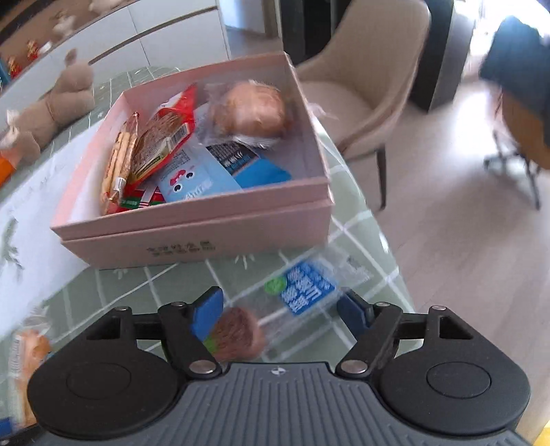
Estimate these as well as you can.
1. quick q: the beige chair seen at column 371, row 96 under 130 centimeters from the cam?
yes
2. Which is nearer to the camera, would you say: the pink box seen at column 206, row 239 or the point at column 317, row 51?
pink box seen at column 206, row 239
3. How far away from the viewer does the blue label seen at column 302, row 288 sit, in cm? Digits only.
17
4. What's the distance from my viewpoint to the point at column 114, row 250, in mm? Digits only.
157
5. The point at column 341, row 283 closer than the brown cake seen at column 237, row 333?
no
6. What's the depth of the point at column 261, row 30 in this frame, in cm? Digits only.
239
